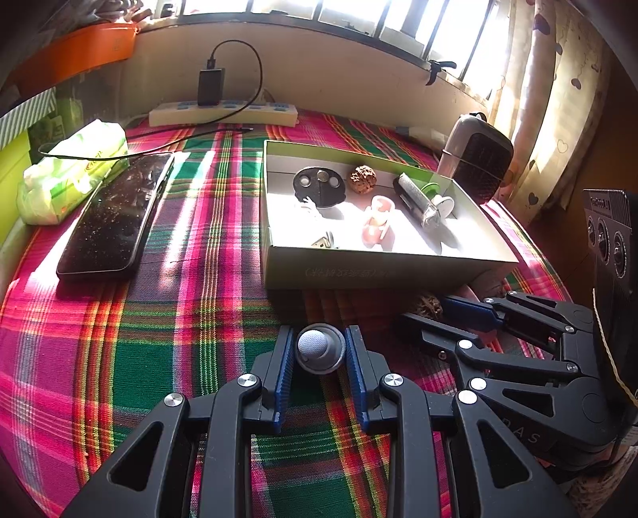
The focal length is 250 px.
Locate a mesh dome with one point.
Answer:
(319, 348)

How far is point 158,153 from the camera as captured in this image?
0.201 m

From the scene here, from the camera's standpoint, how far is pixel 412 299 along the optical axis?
0.168 m

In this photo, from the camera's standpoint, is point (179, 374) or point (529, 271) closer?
point (179, 374)

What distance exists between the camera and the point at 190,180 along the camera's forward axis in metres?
0.199

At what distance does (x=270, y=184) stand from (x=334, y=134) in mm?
238

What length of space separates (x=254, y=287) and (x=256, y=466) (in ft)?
0.331

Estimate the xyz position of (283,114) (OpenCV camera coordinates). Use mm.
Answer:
(-57, -252, 336)

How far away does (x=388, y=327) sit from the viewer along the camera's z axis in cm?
14.9

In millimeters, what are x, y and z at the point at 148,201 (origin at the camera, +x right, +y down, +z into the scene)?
(-135, -55, 155)

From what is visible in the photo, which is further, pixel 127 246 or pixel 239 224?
pixel 239 224

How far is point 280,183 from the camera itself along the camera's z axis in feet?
0.718

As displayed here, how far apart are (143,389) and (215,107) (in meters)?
0.399

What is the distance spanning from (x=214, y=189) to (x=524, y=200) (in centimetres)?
102.8

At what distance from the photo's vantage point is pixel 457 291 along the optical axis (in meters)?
0.185

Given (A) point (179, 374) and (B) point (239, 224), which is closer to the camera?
(A) point (179, 374)

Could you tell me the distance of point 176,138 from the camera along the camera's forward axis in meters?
0.260

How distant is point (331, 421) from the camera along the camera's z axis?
0.346 ft
